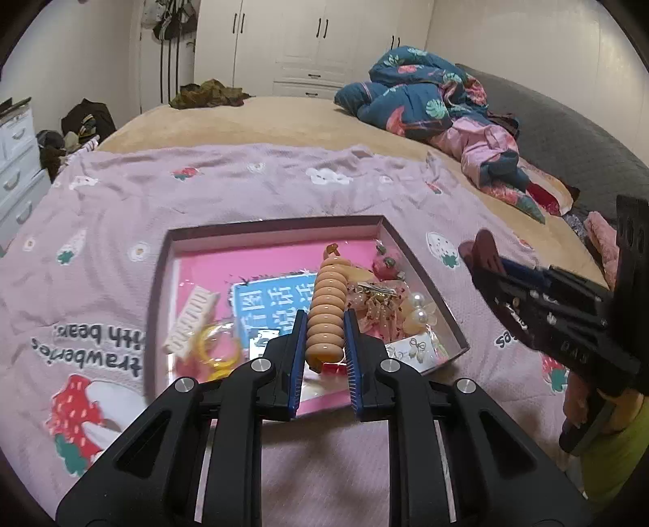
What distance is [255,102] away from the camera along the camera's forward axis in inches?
44.15

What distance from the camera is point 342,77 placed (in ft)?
6.756

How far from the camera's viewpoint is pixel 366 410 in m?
0.064

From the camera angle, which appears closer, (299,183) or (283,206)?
(283,206)

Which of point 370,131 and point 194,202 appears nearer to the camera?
point 194,202

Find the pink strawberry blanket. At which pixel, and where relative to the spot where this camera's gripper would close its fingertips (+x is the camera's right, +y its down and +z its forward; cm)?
[252,182], offset (-12.8, -17.0, 28.9)

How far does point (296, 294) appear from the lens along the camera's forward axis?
0.274m

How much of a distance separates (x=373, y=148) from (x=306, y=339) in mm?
766

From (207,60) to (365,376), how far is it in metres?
2.667

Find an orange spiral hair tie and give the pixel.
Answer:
[327, 310]

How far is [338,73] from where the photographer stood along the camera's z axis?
2.025 m

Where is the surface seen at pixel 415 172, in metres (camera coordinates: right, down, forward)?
(0.231, -0.219, 0.579)

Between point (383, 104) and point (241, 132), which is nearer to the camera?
point (241, 132)

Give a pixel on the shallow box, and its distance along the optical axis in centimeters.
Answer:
(280, 222), 31.5 centimeters

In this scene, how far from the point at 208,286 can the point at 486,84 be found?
2173mm

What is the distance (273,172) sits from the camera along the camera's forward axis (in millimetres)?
452

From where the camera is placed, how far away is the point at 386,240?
13.96 inches

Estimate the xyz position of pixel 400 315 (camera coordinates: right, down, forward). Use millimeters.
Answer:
(82, 62, 254)

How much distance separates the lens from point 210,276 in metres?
0.273

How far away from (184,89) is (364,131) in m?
0.945
